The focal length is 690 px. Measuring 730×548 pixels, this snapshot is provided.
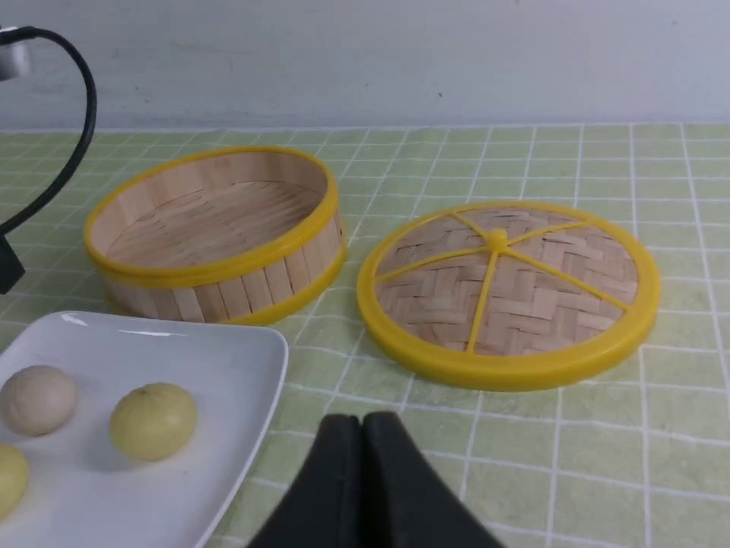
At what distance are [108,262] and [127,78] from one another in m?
0.469

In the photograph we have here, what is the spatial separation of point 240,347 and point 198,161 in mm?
234

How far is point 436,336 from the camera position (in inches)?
18.95

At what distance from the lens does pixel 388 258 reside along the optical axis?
566 mm

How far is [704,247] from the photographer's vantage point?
556mm

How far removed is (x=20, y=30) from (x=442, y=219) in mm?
342

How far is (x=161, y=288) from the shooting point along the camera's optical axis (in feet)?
1.697

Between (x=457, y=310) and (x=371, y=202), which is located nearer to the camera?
(x=457, y=310)

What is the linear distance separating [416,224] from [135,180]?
262mm

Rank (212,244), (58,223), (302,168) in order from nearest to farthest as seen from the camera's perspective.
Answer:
1. (212,244)
2. (302,168)
3. (58,223)

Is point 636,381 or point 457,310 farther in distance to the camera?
point 457,310

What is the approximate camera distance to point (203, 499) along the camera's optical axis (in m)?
0.406

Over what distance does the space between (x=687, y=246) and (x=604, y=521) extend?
27.4 cm

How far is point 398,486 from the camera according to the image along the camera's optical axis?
8.9cm

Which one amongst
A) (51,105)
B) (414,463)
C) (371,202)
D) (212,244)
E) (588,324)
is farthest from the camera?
(51,105)

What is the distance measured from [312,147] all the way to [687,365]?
501mm

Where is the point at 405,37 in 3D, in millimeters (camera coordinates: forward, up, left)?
(781, 264, -45)

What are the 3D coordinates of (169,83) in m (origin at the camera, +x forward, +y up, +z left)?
(0.899, 0.250, 0.257)

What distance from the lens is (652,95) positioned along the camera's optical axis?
75.1 cm

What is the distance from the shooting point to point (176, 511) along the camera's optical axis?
1.320ft

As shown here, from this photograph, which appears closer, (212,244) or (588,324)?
(588,324)

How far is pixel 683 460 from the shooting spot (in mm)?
397

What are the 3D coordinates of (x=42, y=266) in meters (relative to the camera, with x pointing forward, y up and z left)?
(0.674, 0.007, 0.321)
